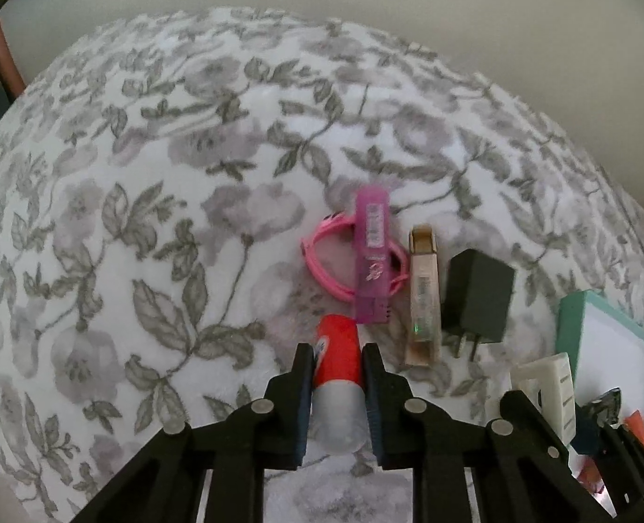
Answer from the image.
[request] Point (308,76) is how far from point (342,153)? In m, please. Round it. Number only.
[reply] 0.11
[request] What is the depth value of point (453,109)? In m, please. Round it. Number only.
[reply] 0.25
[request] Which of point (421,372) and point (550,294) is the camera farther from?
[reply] point (550,294)
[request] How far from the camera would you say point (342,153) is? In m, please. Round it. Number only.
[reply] 0.21
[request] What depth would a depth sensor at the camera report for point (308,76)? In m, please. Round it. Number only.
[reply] 0.24
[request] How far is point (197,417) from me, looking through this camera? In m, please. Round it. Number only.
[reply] 0.14
